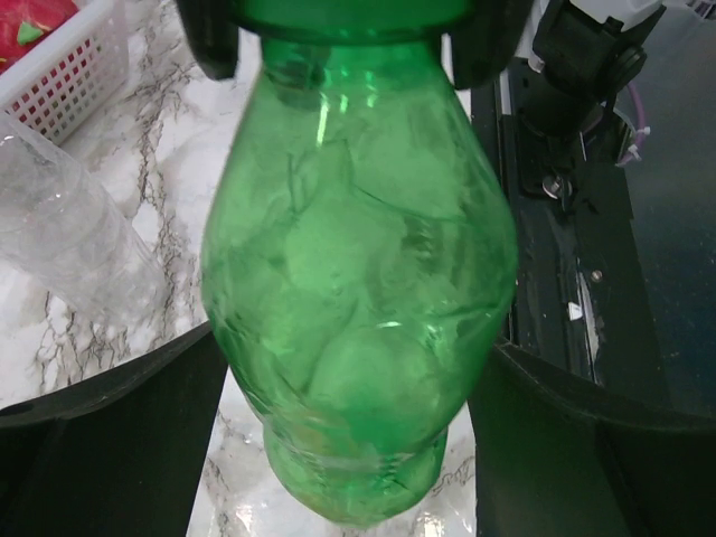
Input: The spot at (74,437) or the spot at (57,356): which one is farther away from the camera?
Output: the spot at (57,356)
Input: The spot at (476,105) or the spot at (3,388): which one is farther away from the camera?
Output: the spot at (476,105)
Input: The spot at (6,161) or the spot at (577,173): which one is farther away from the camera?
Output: the spot at (577,173)
